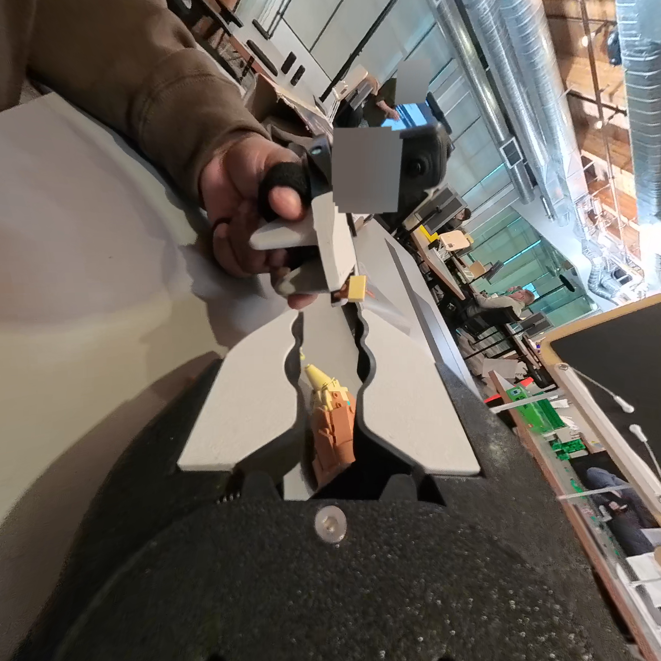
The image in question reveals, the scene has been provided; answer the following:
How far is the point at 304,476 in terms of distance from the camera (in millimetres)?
187

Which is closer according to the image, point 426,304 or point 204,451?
point 204,451

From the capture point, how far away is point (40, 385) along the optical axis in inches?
4.69

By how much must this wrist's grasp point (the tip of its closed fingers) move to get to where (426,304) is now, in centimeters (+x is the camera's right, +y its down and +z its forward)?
(25.2, -6.0, 58.3)

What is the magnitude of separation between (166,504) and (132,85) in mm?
291

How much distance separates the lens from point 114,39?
19.8 centimetres

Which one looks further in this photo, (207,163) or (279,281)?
(207,163)

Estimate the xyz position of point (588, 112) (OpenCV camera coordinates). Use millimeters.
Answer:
(3729, -3156, 4014)

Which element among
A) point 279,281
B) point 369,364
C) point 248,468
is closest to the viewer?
point 248,468

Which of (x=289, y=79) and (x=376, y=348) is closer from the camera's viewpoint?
(x=376, y=348)

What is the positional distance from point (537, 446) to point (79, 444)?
5.844 feet

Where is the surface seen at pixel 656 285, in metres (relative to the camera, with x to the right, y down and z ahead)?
(4.835, -0.672, 4.119)

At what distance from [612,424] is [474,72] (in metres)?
6.888

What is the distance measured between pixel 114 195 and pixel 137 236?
0.037 meters

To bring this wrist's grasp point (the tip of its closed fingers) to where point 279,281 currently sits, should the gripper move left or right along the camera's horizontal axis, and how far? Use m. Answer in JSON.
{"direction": "left", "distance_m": 0.037}

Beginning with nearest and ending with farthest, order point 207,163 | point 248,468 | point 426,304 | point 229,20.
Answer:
1. point 248,468
2. point 207,163
3. point 426,304
4. point 229,20

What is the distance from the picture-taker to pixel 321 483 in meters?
0.176

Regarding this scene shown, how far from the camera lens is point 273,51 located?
1892 millimetres

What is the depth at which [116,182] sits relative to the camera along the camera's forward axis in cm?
20.8

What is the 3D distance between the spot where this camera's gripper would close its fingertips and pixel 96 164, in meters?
0.215

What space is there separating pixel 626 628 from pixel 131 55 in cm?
210.3

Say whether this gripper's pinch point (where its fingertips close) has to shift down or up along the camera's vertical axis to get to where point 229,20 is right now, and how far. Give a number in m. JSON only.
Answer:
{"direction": "up", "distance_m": 1.971}

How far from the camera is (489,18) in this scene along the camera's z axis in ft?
12.319

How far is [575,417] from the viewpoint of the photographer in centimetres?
209.9

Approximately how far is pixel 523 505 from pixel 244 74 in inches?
77.49

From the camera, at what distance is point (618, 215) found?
4.526m

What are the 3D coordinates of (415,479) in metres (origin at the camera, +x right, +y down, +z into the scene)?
(0.019, 0.034, 0.063)
